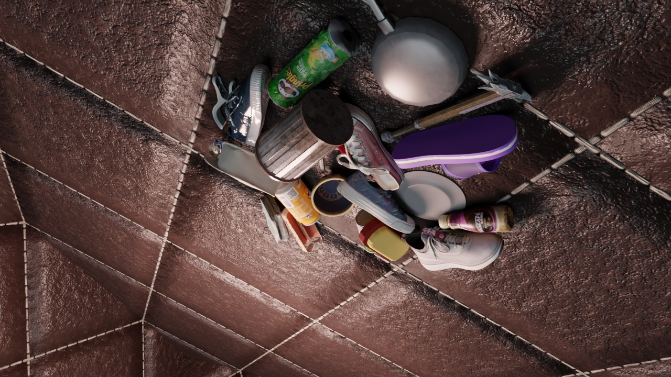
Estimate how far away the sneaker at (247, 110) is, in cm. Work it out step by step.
Edge pixels: (261, 64), (244, 143)
True span parallel to the image plane ≈ 17.8 cm
Apparent span = √((261 - 244)² + (143 - 64)²) = 81 px
Focal length ≈ 480 px
Depth = focal length × true span / apparent span = 480 × 17.8 / 81 = 105.5 cm
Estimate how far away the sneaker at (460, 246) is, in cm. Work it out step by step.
Edge pixels: (404, 240), (502, 248)
True span parallel to the image plane ≈ 24.0 cm
Apparent span = √((502 - 404)² + (248 - 240)²) = 98 px
Depth = focal length × true span / apparent span = 480 × 24.0 / 98 = 117.6 cm
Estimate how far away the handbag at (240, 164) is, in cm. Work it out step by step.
Edge pixels: (209, 147), (284, 186)
True span parallel to the image plane ≈ 21.4 cm
Apparent span = √((284 - 209)² + (186 - 147)²) = 85 px
Depth = focal length × true span / apparent span = 480 × 21.4 / 85 = 120.8 cm
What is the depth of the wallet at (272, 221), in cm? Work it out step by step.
Edge pixels: (265, 194), (283, 241)
True span parallel to the image plane ≈ 14.9 cm
Apparent span = √((283 - 265)² + (241 - 194)²) = 50 px
Depth = focal length × true span / apparent span = 480 × 14.9 / 50 = 143.0 cm
